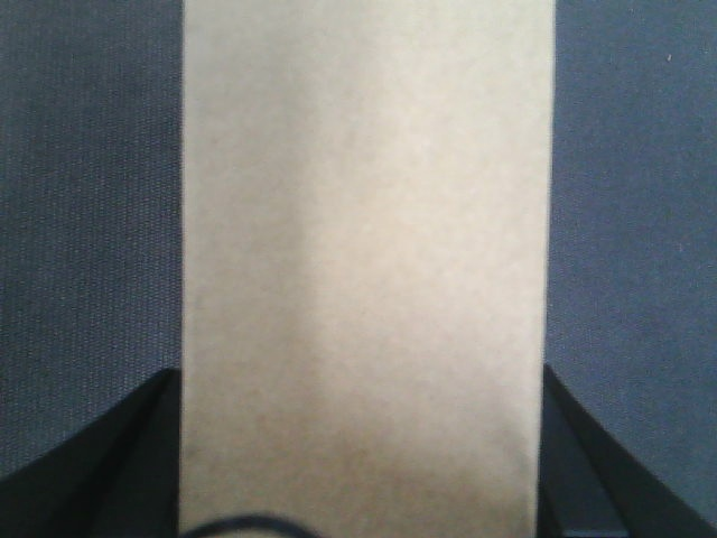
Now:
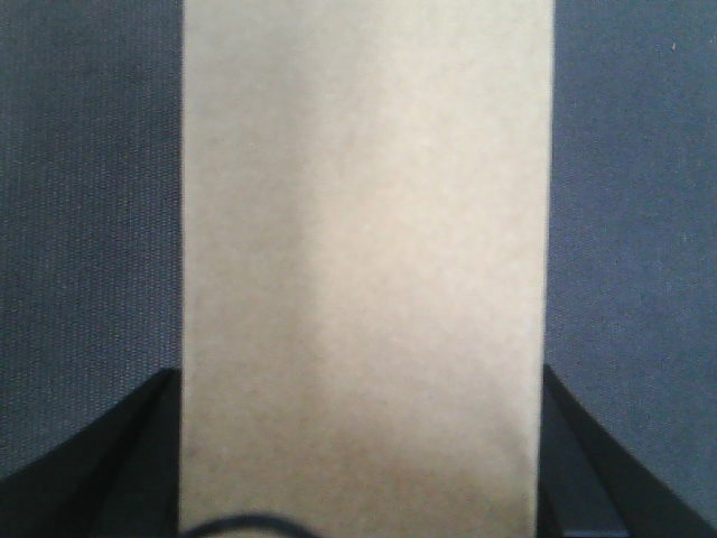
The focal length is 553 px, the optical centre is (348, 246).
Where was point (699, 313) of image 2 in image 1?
[697, 321]
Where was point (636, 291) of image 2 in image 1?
[635, 300]
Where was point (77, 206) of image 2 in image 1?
[77, 217]
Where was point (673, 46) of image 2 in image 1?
[669, 56]
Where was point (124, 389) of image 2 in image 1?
[123, 400]
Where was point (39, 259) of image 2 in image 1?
[39, 270]
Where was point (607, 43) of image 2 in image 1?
[603, 53]
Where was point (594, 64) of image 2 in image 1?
[590, 74]
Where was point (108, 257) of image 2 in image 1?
[107, 267]
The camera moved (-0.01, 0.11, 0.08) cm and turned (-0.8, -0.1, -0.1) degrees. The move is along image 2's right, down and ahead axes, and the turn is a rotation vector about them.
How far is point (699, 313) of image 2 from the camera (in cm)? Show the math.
Same point in image 1: (697, 321)
Lens distortion: small
Without the rotation = (697, 321) rotated by (0.8, 0.1, 0.1) degrees = (698, 314)
Disparity in x = 698 − 699 = -1 px, too small to triangulate
Estimated depth ≈ 32.6 cm
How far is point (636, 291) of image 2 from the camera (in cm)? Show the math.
Same point in image 1: (635, 300)
Lens distortion: small
Without the rotation = (635, 300) rotated by (0.8, 0.1, 0.1) degrees = (636, 293)
Disparity in y = 293 − 291 = 2 px, too small to triangulate
Estimated depth ≈ 31.5 cm
